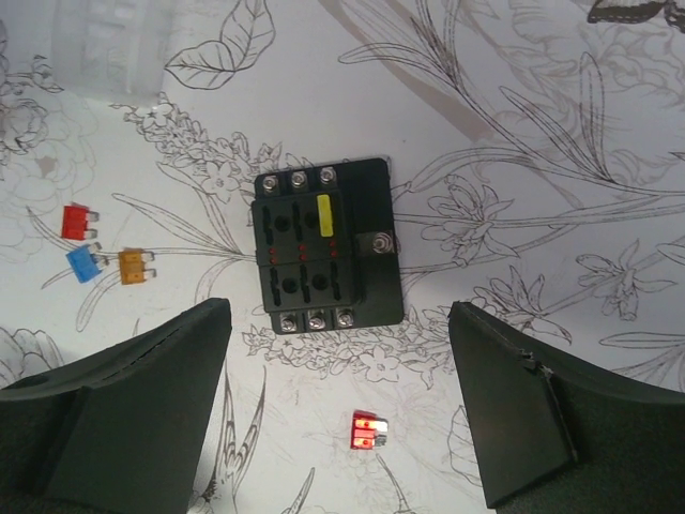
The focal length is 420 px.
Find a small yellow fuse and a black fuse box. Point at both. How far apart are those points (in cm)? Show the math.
Small yellow fuse: pixel (134, 259), depth ≈ 23.5 cm
Black fuse box: pixel (324, 225), depth ≈ 19.3 cm
Difference in the image plane ≈ 11.1 cm
Depth difference = 23.5 − 19.3 = 4.2 cm
Distance = √(difference in the image plane² + depth difference²) = √(11.1² + 4.2²) = 11.9 cm
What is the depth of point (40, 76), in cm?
23.8
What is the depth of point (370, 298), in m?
0.216
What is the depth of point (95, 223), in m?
0.240
